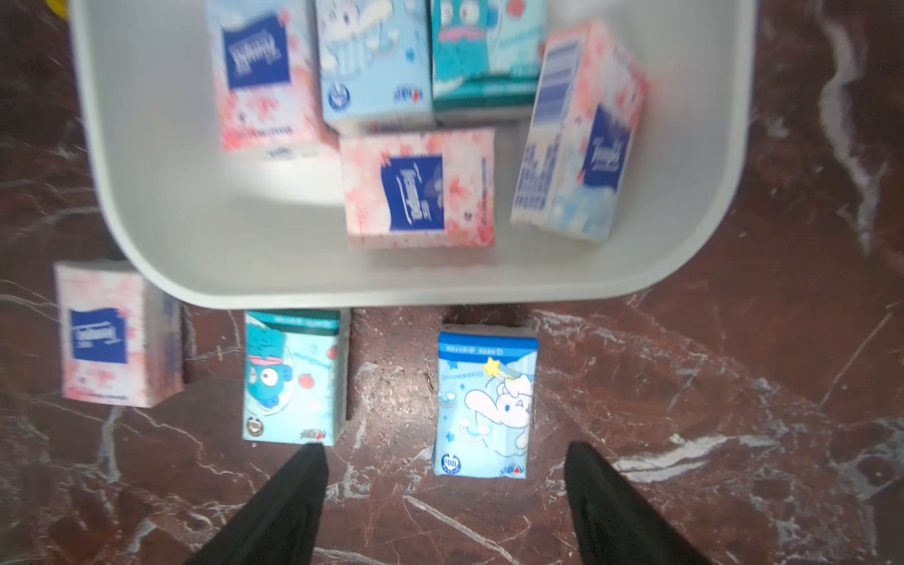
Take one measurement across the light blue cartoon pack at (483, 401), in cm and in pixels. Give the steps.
Physical size ≈ 5.0 cm
Opposite edges: (438, 399), (533, 404)
Apparent size = √((533 - 438)² + (404 - 399)²) = 95 px
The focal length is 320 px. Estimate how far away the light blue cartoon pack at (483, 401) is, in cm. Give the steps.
Depth = focal length · physical size / apparent size = 320 · 5.0 / 95 = 16.8 cm
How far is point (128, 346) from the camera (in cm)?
17.6
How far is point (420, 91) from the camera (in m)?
0.148
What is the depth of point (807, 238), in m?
0.173
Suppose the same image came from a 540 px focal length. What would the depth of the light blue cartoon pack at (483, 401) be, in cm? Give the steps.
Depth = focal length · physical size / apparent size = 540 · 5.0 / 95 = 28.4 cm
